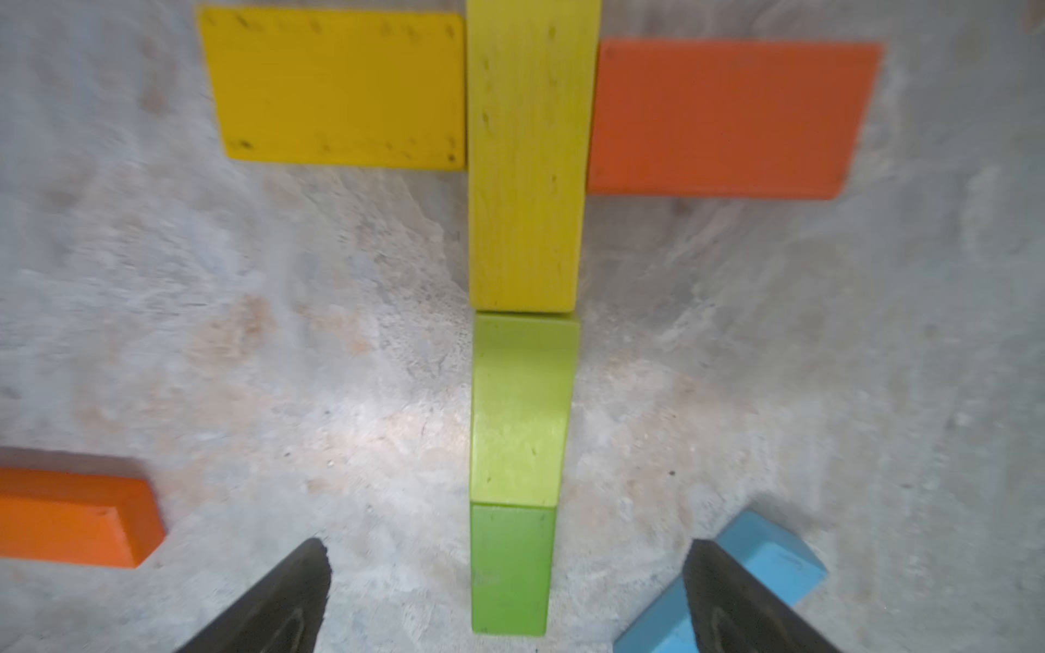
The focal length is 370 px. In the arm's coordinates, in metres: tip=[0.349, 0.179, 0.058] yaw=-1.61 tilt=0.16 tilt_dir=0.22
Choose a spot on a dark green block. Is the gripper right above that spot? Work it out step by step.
Dark green block: at (513, 534)
Spot straight below the gripper: (512, 485)
Gap right in the picture ≈ 0.001 m
Gap up in the picture ≈ -0.020 m
Picture right, in the arm's axes = (cos(yaw), sin(yaw)) = (cos(-1.61), sin(-1.61)) = (-0.039, -0.999)
Picture up, in the arm's axes = (-sin(yaw), cos(yaw)) = (0.999, -0.039)
Move = gap right × picture right + gap up × picture up = 0.001 × (-0.039, -0.999) + (-0.020) × (0.999, -0.039) = (-0.020, 0.000) m
Target = tip + move = (0.349, 0.179) + (-0.020, 0.000) = (0.329, 0.179) m
Distance to move = √((-0.020)² + 0.000²) = 0.02000 m
Lined up (within 0.02 m)? 0.02000 ≥ 0.02, so no
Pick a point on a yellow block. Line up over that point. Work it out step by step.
Yellow block: at (335, 87)
Spot straight below the gripper: (512, 485)
Gap right in the picture ≈ -0.042 m
Gap up in the picture ≈ 0.105 m
Picture right, in the arm's axes = (cos(yaw), sin(yaw)) = (cos(-1.61), sin(-1.61)) = (-0.039, -0.999)
Picture up, in the arm's axes = (-sin(yaw), cos(yaw)) = (0.999, -0.039)
Move = gap right × picture right + gap up × picture up = -0.042 × (-0.039, -0.999) + 0.105 × (0.999, -0.039) = (0.107, 0.038) m
Target = tip + move = (0.349, 0.179) + (0.107, 0.038) = (0.456, 0.217) m
Distance to move = √(0.107² + 0.038²) = 0.114 m
Lined up already (within 0.02 m)? 0.114 ≥ 0.02, so no
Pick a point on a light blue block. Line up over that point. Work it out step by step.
Light blue block: at (770, 552)
Spot straight below the gripper: (512, 485)
Gap right in the picture ≈ 0.090 m
Gap up in the picture ≈ -0.023 m
Picture right, in the arm's axes = (cos(yaw), sin(yaw)) = (cos(-1.61), sin(-1.61)) = (-0.039, -0.999)
Picture up, in the arm's axes = (-sin(yaw), cos(yaw)) = (0.999, -0.039)
Move = gap right × picture right + gap up × picture up = 0.090 × (-0.039, -0.999) + (-0.023) × (0.999, -0.039) = (-0.026, -0.089) m
Target = tip + move = (0.349, 0.179) + (-0.026, -0.089) = (0.323, 0.090) m
Distance to move = √((-0.026)² + (-0.089)²) = 0.093 m
Lined up already (within 0.02 m)? 0.093 ≥ 0.02, so no
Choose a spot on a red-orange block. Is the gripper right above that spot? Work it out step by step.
Red-orange block: at (724, 118)
Spot straight below the gripper: (512, 485)
Gap right in the picture ≈ 0.048 m
Gap up in the picture ≈ 0.099 m
Picture right, in the arm's axes = (cos(yaw), sin(yaw)) = (cos(-1.61), sin(-1.61)) = (-0.039, -0.999)
Picture up, in the arm's axes = (-sin(yaw), cos(yaw)) = (0.999, -0.039)
Move = gap right × picture right + gap up × picture up = 0.048 × (-0.039, -0.999) + 0.099 × (0.999, -0.039) = (0.097, -0.052) m
Target = tip + move = (0.349, 0.179) + (0.097, -0.052) = (0.446, 0.127) m
Distance to move = √(0.097² + (-0.052)²) = 0.110 m
Lined up (within 0.02 m)? 0.110 ≥ 0.02, so no
